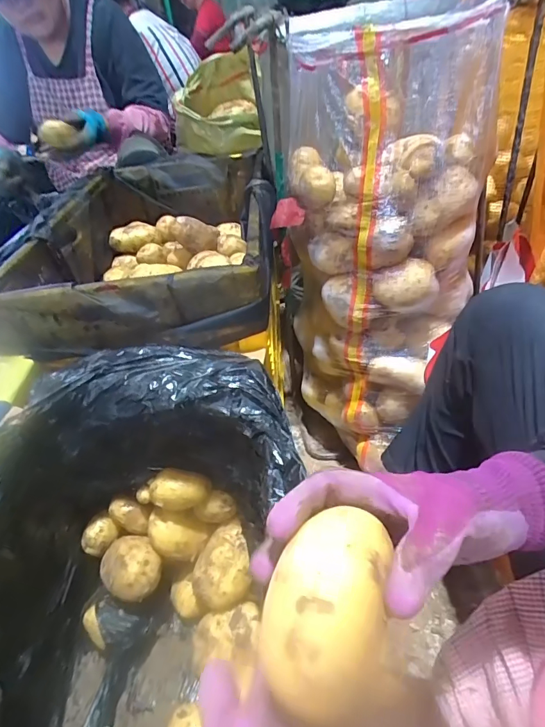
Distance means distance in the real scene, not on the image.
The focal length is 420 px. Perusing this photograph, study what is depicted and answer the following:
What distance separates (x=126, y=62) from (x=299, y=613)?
1544 mm

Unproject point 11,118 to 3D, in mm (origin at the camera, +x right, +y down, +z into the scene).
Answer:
(-833, -784, 1341)

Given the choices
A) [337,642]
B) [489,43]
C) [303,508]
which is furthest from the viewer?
[489,43]

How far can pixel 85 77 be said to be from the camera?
125.4 cm

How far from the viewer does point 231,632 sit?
1.805 ft

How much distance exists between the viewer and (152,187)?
1073mm

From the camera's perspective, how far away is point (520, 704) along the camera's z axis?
1.067 feet

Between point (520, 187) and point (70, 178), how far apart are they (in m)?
1.31

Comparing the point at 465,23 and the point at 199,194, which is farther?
the point at 199,194

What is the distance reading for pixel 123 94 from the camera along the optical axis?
1.25 metres

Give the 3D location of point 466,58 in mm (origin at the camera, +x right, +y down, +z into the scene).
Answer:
(240, -378, 519)

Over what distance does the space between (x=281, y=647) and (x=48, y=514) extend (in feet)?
1.48

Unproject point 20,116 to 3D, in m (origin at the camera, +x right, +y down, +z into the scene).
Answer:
(-0.804, -0.787, 1.339)

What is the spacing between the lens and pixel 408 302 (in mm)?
642

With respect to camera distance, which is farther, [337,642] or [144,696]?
[144,696]

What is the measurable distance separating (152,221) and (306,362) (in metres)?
0.61

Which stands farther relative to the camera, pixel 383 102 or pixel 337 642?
pixel 383 102

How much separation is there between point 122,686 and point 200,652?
120mm

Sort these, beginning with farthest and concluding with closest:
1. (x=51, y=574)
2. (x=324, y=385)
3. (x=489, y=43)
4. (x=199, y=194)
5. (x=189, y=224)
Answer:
(x=199, y=194) → (x=189, y=224) → (x=324, y=385) → (x=51, y=574) → (x=489, y=43)

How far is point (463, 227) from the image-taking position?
2.022ft

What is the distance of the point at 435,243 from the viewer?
0.62 meters

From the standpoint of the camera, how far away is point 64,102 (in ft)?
4.23

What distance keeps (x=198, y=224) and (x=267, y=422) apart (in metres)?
0.60
